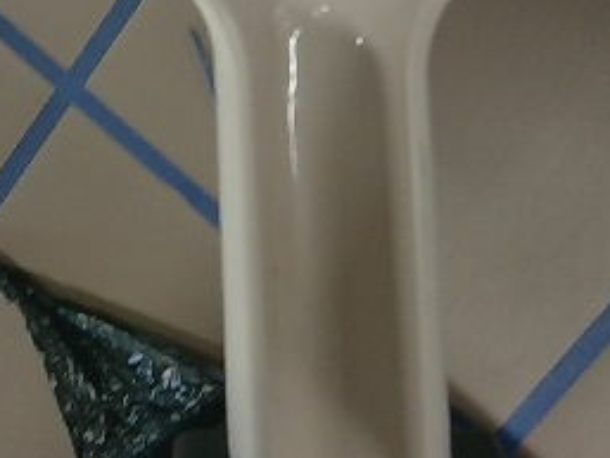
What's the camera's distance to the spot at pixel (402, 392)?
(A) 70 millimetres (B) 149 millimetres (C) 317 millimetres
B
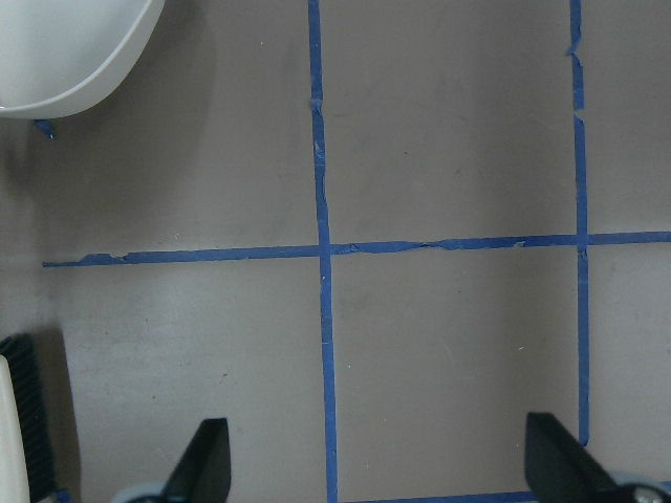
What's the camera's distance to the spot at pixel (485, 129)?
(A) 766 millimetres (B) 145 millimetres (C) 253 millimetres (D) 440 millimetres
D
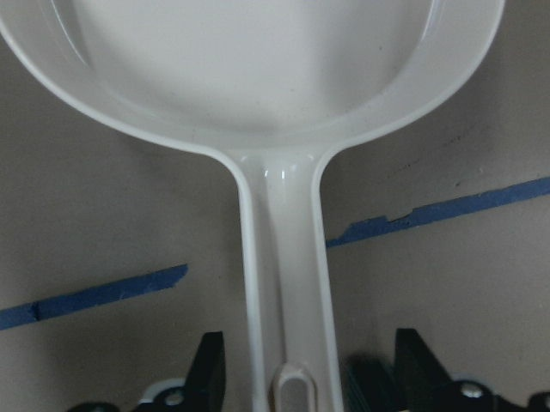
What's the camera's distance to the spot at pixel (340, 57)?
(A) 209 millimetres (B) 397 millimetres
A
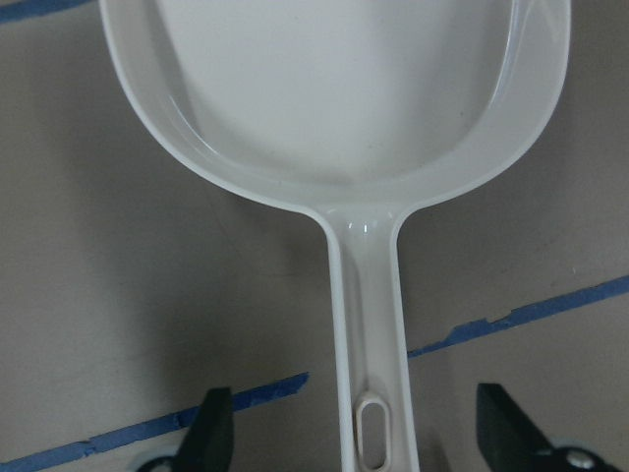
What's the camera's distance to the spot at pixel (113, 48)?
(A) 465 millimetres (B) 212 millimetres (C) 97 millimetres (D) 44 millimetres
B
